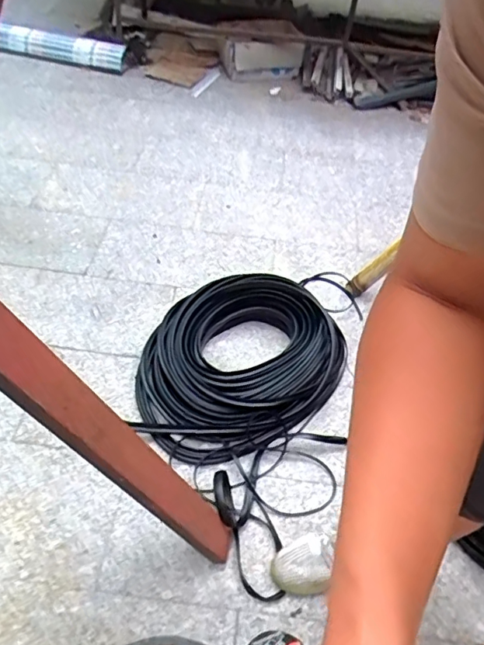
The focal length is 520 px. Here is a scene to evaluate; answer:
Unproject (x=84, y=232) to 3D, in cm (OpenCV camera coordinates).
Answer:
(-63.4, -36.3, 207.9)

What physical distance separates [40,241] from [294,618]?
5.282 ft

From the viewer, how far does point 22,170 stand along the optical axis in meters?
2.642

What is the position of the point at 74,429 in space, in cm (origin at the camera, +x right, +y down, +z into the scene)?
(-25.4, 16.2, 78.2)

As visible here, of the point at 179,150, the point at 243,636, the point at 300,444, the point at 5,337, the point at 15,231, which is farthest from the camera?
the point at 179,150

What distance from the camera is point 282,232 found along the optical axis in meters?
1.998

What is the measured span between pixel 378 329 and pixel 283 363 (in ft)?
3.367

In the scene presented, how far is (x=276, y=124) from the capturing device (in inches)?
107.62

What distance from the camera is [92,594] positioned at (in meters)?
1.079

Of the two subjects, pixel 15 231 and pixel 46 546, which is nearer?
pixel 46 546

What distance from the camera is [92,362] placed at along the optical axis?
1.517 metres

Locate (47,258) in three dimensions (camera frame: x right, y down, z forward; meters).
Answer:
(-0.723, -0.236, 1.916)

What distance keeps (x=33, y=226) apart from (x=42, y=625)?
1550mm

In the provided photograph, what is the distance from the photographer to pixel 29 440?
132.7cm

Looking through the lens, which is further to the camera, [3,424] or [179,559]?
[3,424]

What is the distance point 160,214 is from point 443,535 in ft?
6.401

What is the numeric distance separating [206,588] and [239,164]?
1.830m

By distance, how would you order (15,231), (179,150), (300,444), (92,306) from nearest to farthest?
(300,444), (92,306), (15,231), (179,150)

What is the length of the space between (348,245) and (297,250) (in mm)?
204

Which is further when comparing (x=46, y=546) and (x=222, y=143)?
(x=222, y=143)

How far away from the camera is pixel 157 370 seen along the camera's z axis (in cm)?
144.7

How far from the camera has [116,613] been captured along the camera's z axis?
105.9 centimetres

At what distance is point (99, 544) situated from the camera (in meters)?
1.152
